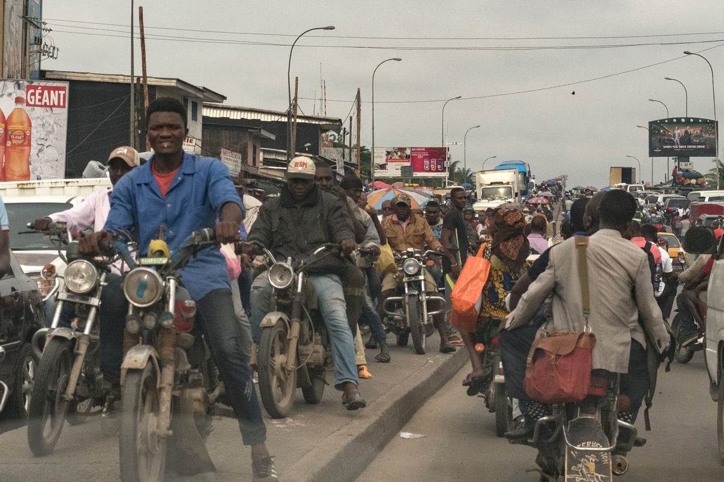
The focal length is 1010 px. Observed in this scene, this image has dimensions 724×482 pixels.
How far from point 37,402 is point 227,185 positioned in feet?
5.01

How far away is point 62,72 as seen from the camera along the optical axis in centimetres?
4181

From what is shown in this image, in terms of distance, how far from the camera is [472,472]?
6.48 metres

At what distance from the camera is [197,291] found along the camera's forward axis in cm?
465

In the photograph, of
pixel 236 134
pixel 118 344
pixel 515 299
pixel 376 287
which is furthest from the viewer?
pixel 236 134

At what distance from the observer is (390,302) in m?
12.2

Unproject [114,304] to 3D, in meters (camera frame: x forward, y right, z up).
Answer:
(4.57, -1.12, -0.29)

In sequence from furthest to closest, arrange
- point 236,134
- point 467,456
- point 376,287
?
point 236,134 → point 376,287 → point 467,456

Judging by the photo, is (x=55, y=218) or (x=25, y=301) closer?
(x=55, y=218)

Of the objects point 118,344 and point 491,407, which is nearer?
point 118,344

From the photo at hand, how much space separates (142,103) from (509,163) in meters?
40.9

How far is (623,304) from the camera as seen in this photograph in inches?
203

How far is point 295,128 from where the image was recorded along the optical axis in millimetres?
38219

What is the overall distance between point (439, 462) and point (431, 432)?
1.13 meters

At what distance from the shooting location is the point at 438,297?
1202 cm

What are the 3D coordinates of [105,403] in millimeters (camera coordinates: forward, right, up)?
(4969, -1262, -800)

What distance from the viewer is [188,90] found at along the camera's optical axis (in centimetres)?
4084

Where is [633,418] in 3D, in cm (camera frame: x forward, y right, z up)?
(538, 145, -95)

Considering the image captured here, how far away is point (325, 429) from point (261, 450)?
1821 mm

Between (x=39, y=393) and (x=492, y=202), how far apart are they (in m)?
39.4

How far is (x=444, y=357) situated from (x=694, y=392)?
2.71 meters

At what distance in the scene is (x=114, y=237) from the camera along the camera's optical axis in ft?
14.7

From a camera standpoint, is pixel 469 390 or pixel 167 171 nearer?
pixel 167 171
